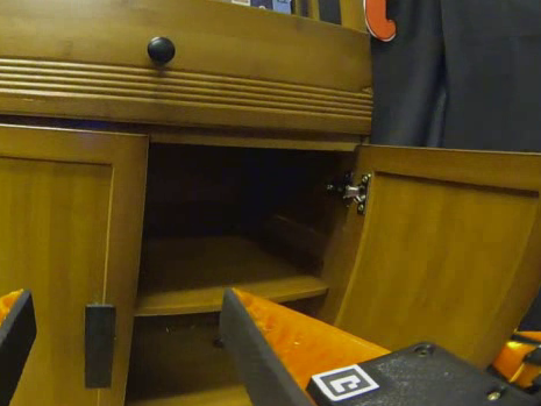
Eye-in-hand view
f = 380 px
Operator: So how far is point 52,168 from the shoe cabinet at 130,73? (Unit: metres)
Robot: 0.117 m
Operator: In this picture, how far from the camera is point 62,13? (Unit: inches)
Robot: 9.4 in
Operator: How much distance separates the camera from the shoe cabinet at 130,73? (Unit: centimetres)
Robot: 28.1 cm
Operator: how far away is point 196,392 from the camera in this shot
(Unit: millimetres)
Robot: 554 mm
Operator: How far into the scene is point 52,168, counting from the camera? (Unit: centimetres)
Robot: 27.5 cm
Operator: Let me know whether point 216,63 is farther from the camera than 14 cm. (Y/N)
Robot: Y
